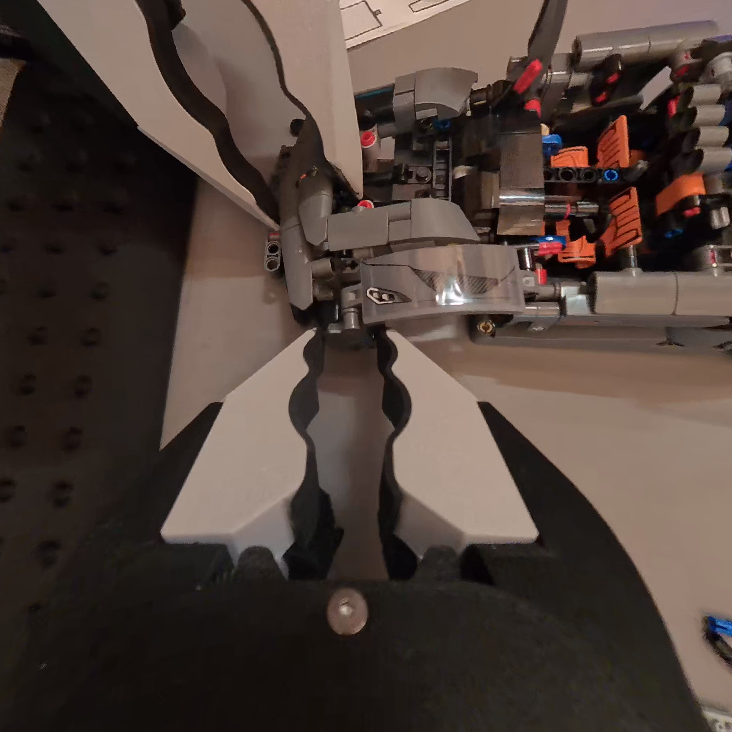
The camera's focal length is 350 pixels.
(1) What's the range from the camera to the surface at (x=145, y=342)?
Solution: Maybe 6.1 inches.
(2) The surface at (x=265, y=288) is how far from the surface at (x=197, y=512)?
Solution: Approximately 5.1 inches.
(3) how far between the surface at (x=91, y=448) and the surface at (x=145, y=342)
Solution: They're about 1.9 inches apart.
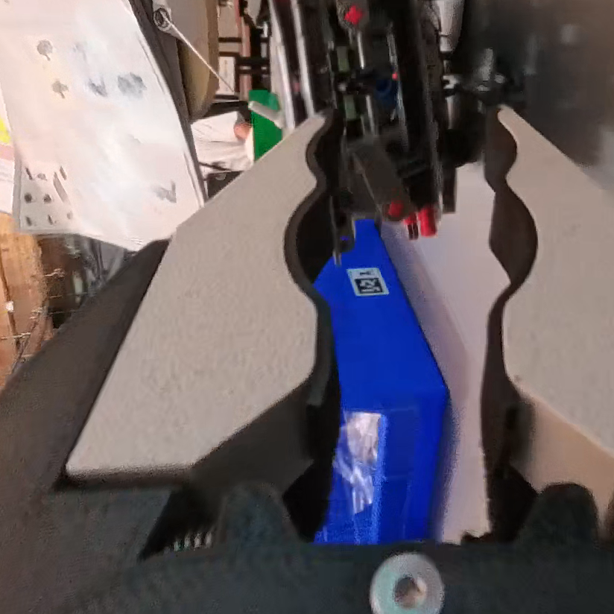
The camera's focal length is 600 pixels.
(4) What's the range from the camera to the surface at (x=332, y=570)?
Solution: Maybe 2.2 inches.
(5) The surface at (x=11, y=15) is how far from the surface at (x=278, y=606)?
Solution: Approximately 18.8 inches.
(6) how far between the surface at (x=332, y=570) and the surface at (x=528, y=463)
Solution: They're about 1.1 inches apart.
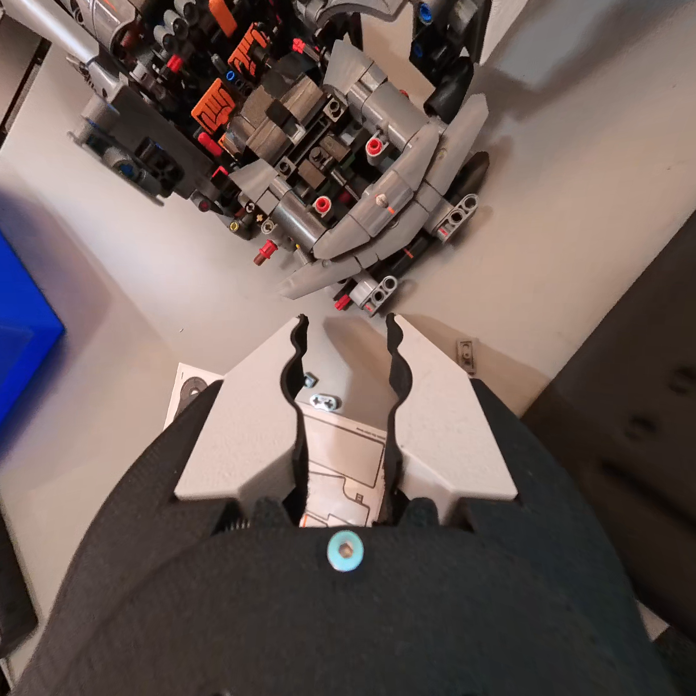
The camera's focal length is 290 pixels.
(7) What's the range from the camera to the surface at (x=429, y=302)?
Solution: Maybe 5.9 inches.
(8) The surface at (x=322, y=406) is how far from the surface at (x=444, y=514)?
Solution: Approximately 4.0 inches.
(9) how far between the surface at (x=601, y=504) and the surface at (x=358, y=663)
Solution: They're about 4.4 inches apart.
